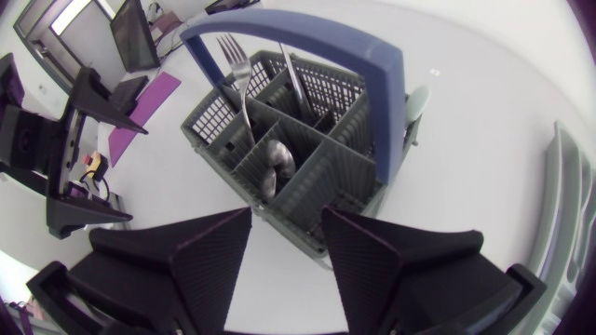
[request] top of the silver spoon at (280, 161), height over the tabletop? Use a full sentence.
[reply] The top of the silver spoon at (280, 161) is 13.7 cm above the tabletop.
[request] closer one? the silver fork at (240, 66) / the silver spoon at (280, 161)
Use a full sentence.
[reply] Between the silver fork at (240, 66) and the silver spoon at (280, 161), the one closer to the camera is the silver spoon.
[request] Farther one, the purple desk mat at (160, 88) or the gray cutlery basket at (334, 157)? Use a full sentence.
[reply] Of the purple desk mat at (160, 88) and the gray cutlery basket at (334, 157), the more remote from the camera is the purple desk mat.
